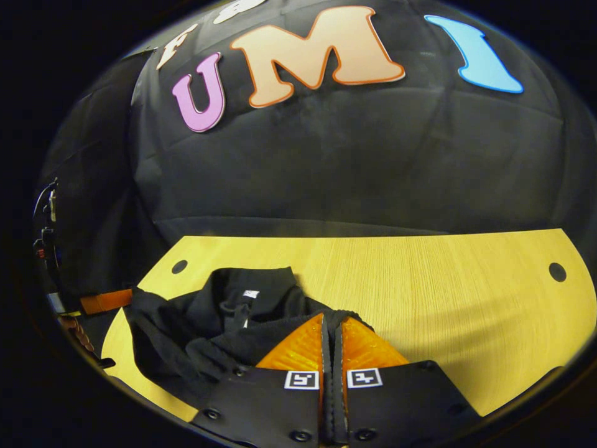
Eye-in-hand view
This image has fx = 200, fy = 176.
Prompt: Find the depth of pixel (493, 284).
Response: 17.4 centimeters, roughly.

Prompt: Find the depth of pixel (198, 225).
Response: 76.4 centimeters, roughly.

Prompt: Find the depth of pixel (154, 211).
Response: 86.0 centimeters, roughly.

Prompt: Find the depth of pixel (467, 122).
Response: 26.2 centimeters, roughly.

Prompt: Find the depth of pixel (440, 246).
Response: 27.7 centimeters, roughly.

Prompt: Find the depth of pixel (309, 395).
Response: 4.8 centimeters, roughly.

